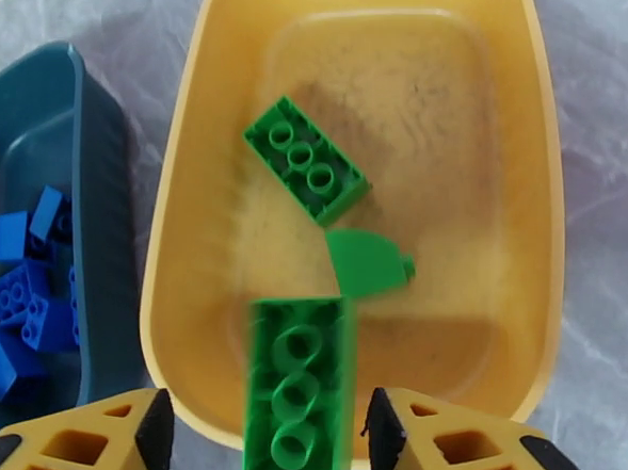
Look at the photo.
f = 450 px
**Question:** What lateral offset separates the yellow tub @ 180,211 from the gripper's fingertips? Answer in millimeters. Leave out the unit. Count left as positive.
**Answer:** 40

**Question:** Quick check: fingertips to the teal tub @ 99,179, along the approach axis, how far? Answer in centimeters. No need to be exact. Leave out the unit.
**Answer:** 15

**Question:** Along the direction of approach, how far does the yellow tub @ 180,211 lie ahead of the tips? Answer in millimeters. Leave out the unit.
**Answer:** 113

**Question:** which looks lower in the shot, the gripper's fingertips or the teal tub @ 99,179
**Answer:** the gripper's fingertips

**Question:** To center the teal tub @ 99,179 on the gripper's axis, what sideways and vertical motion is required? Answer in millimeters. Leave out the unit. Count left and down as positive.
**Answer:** [93, 20]

